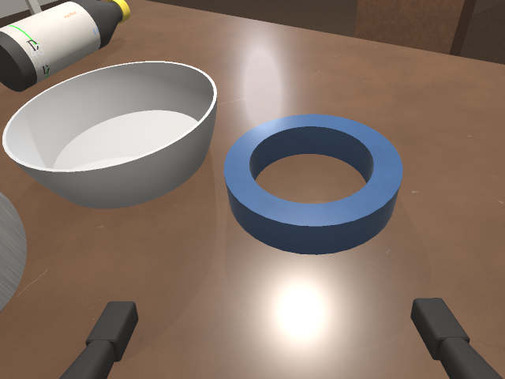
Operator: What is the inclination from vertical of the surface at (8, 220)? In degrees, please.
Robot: 0
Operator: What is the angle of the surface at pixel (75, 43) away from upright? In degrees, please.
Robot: 5
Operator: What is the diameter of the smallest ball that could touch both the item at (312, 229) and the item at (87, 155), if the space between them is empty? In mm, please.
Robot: 19
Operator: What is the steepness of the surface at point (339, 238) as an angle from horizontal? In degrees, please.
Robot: 90
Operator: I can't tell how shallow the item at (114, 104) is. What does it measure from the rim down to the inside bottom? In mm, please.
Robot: 40
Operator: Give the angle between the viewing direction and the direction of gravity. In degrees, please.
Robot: 47
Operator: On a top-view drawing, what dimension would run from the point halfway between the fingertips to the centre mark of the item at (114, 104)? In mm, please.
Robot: 194
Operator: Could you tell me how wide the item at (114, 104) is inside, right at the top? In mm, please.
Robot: 143
